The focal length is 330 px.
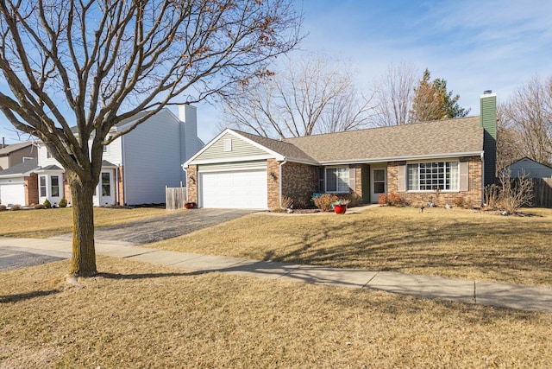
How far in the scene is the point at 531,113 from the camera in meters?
31.0

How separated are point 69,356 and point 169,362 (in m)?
1.14

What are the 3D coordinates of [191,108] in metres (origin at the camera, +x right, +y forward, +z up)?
(-7.30, 28.75, 6.59)

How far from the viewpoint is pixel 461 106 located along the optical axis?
3459 centimetres

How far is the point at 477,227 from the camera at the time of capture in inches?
382

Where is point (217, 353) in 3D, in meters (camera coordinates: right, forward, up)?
(-0.60, 3.43, -1.74)

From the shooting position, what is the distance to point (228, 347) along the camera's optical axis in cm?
353

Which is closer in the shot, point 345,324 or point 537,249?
point 345,324

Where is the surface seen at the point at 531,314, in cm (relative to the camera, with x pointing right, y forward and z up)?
(312, 404, -159)

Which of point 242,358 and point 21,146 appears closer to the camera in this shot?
point 242,358

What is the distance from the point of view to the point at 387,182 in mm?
17969

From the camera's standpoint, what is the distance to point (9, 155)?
126 feet

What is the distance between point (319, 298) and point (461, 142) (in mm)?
14552

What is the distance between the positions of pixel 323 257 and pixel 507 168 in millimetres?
20244

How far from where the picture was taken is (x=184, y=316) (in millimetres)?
4363

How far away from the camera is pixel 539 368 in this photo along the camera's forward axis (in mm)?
2957

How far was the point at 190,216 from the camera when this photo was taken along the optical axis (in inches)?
614

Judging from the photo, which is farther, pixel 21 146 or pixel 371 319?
pixel 21 146

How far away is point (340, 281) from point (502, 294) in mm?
2368

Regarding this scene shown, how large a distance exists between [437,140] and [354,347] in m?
16.2

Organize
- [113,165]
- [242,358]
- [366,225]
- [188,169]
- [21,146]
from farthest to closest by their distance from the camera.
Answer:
[21,146]
[113,165]
[188,169]
[366,225]
[242,358]

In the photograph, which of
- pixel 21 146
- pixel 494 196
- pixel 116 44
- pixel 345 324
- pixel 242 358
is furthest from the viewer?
pixel 21 146

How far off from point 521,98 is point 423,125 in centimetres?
1951
